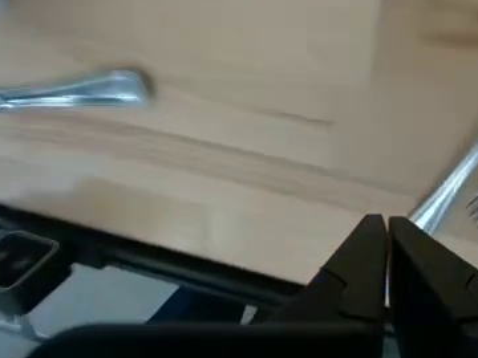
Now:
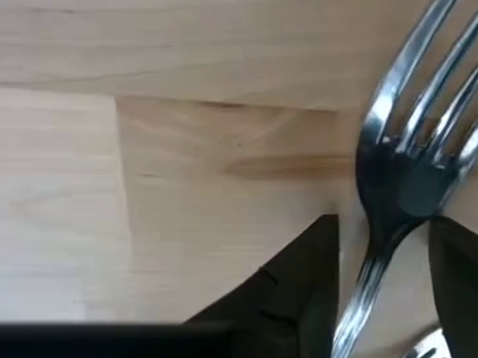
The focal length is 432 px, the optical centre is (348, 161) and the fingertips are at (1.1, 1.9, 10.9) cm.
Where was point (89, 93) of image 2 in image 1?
out of view
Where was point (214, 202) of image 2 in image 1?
[422, 59]
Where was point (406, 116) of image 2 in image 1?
out of view
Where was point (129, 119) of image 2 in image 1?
[386, 7]
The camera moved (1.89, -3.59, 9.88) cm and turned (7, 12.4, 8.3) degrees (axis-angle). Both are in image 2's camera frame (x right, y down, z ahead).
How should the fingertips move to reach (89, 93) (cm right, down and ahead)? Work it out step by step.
In image 1: out of view, so can't triangulate
Depth by eye ≈ 9.6 cm
Right of the camera = (x − centre x) × depth ÷ focal length = (89 − 348) × 9.6 ÷ 432 = -5.8 cm
Down from the camera = (y − centre y) × depth ÷ focal length = (93 − 161) × 9.6 ÷ 432 = -1.5 cm
Offset = (right, down, depth) − fingertips = (-5.8, -1.5, 9.6) − (1.1, 1.9, 10.9) = (-6.9, -3.4, -1.3) cm
Between the fingers? no
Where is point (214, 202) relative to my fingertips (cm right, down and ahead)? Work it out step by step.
In image 1: (422, 59)
Lens distortion: small
Corrected for the turn = (422, 59) rotated by (-7, -12.4, -8.3) degrees = (316, 112)
Disparity in x = 316 − 214 = 102 px
Pixels from centre = 316 − 348 = -32 px
Depth = (focal length × move right − pixels from centre × move ahead) ÷ disparity = (432 × 1.89 − (-32) × 9.88) ÷ 102 = (816.48 − (-316.16)) ÷ 102 = 1132.64 ÷ 102 = 11.1 cm
Right of the camera = (x − centre x) × depth ÷ focal length = (214 − 348) × 11.1 ÷ 432 = -3.4 cm
Down from the camera = (y − centre y) × depth ÷ focal length = (202 − 161) × 11.1 ÷ 432 = 1.1 cm
Offset = (right, down, depth) − fingertips = (-3.4, 1.1, 11.1) − (1.1, 1.9, 10.9) = (-4.5, -0.8, 0.2) cm
Between the fingers? maybe
